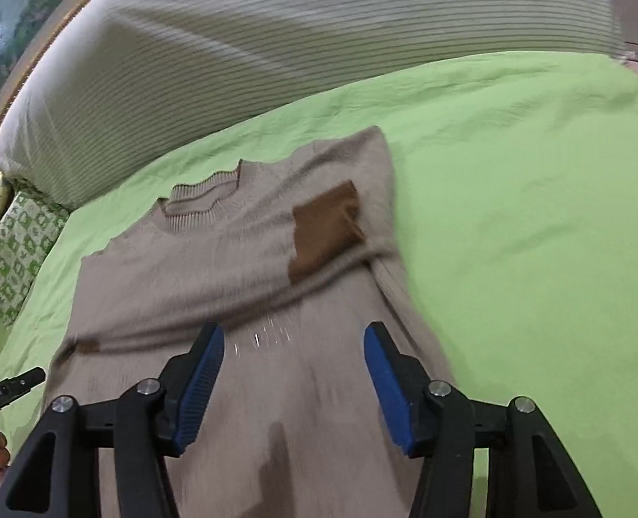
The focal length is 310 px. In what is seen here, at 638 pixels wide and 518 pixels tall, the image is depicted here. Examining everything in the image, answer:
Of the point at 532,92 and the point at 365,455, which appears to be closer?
the point at 365,455

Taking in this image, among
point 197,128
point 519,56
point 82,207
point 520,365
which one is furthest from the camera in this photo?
point 82,207

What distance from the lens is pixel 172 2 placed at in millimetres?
272

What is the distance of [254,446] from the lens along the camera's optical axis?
168 mm

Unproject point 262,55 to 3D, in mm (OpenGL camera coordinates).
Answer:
(-70, 274, -344)

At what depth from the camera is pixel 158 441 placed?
59mm

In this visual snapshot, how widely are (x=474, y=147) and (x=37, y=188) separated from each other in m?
0.880

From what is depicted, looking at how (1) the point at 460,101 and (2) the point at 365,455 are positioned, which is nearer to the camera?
(2) the point at 365,455

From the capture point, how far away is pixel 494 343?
15.3 cm

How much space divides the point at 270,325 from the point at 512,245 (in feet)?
0.612

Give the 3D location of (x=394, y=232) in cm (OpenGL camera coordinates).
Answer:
(5.7, 1.9, -22.7)

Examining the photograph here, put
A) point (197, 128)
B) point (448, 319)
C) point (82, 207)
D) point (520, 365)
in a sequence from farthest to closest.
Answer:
1. point (82, 207)
2. point (197, 128)
3. point (448, 319)
4. point (520, 365)

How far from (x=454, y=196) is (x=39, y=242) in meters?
0.823

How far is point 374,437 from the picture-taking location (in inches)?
5.83

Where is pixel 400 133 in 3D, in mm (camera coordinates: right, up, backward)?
(90, 134, -305)

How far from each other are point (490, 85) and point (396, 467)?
394 mm

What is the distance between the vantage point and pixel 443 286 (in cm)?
19.0

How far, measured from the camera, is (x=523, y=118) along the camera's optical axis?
0.244 meters

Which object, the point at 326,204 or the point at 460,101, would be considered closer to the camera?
the point at 326,204

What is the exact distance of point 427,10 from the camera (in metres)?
0.287

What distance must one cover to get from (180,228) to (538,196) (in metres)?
0.384

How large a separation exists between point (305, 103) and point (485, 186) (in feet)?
0.885

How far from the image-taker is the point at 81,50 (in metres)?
0.294
